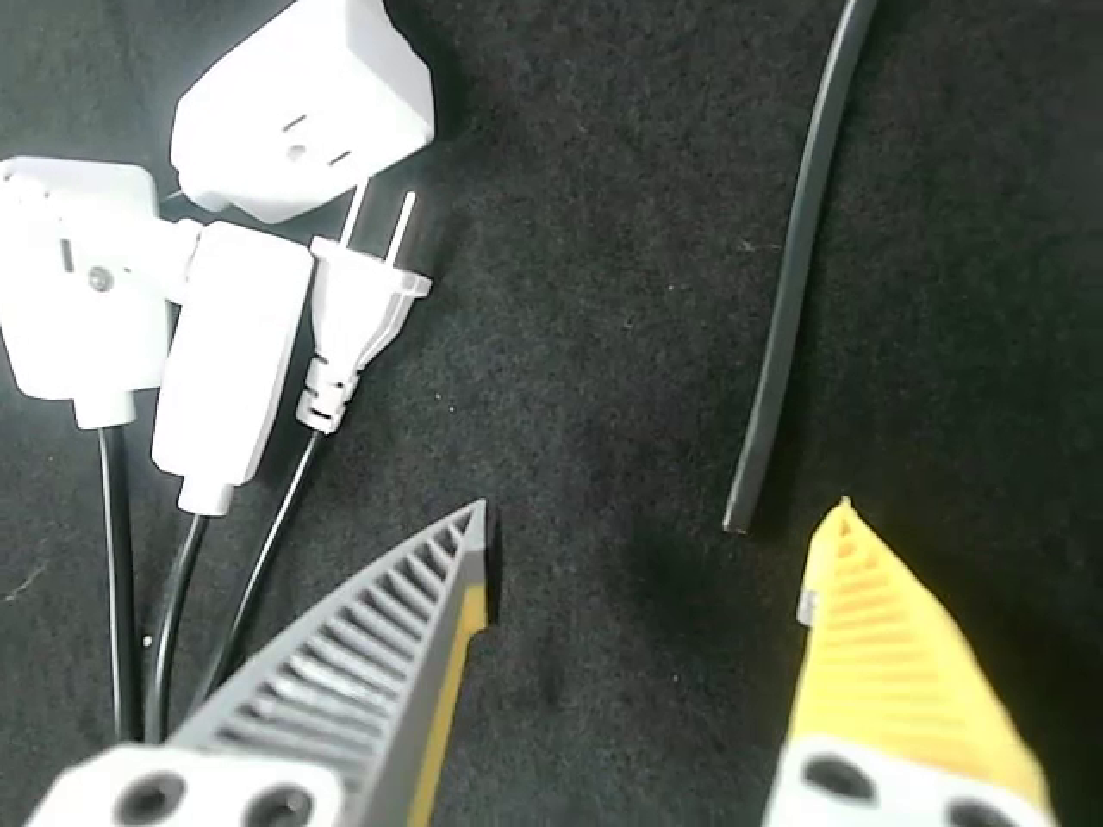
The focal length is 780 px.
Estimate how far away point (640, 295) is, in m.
0.149
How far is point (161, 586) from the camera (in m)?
0.190
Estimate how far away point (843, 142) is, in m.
0.138
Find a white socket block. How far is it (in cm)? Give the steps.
Position in the image: (300, 104)
Endpoints: (180, 179), (409, 45)
Span in the image = √((409 - 180)² + (179 - 45)²) = 265 px
Actual span ≈ 5.7 cm
Depth = focal length · actual span / span in the image = 780 · 5.7 / 265 = 16.8 cm
